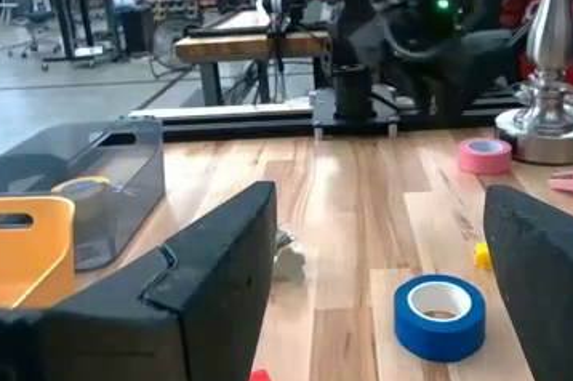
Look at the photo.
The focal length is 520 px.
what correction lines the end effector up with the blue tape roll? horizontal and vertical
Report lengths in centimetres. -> right 6.1, down 20.1
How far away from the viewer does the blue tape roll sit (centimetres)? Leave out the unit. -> 35.4
